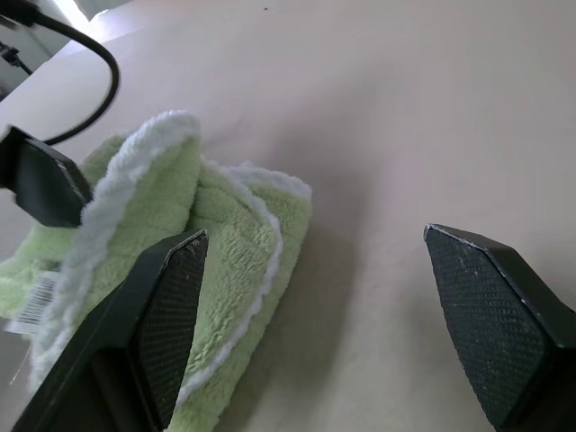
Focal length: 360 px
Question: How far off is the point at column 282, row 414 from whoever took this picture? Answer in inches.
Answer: Around 5.0in.

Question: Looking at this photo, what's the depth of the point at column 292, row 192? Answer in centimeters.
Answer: Somewhere near 15.4cm.

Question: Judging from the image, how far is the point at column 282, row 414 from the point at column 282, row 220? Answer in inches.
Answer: Roughly 2.9in.

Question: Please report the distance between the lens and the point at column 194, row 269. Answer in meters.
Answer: I'd estimate 0.091m.

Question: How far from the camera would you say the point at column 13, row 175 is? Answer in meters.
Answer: 0.145m or so.

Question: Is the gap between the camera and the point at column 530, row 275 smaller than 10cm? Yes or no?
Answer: Yes

